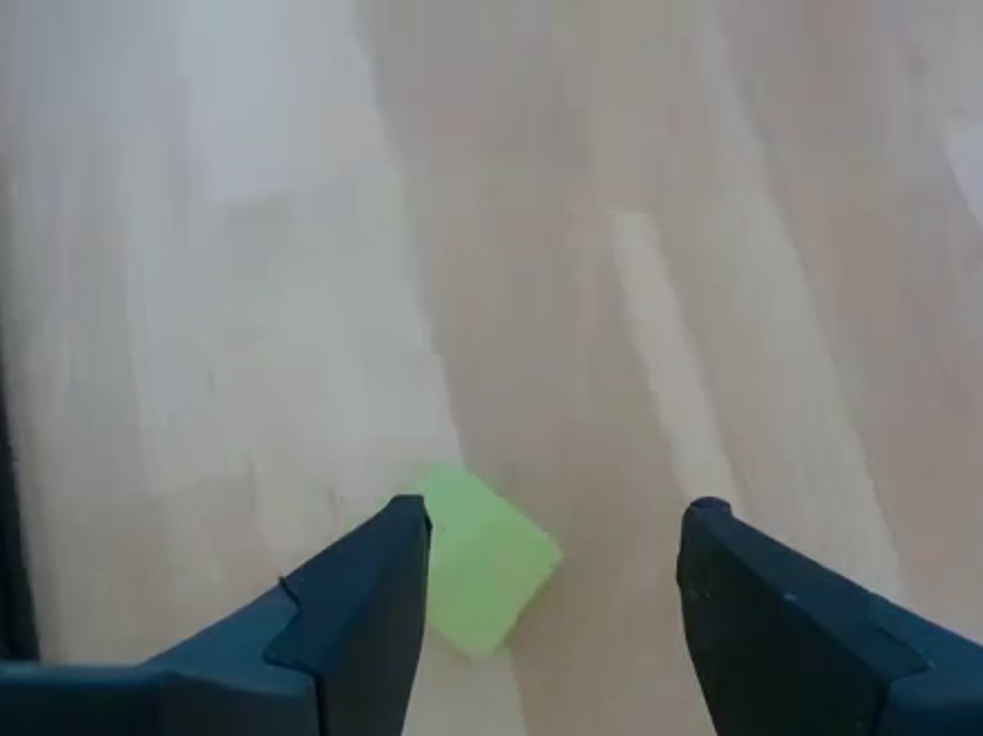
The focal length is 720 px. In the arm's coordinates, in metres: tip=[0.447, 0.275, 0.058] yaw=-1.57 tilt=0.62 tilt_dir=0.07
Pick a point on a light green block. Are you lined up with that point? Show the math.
Light green block: at (493, 561)
Where the gripper would land, going straight down: (545, 553)
Gap right in the picture ~ -0.011 m
Gap up in the picture ~ -0.001 m
Picture right, in the arm's axes = (cos(yaw), sin(yaw)) = (cos(-1.57), sin(-1.57)) = (0.001, -1.000)
Picture up, in the arm's axes = (-sin(yaw), cos(yaw)) = (1.000, 0.001)
Move = gap right * picture right + gap up * picture up = -0.011 * (0.001, -1.000) + (-0.001) * (1.000, 0.001) = (-0.001, 0.011) m
Goal = tip + move = (0.447, 0.275) + (-0.001, 0.011) = (0.446, 0.286) m
Length of the move = sqrt((-0.001)**2 + 0.011**2) = 0.011 m
Lined up (within 0.02 m)? 0.011 < 0.02, so yes
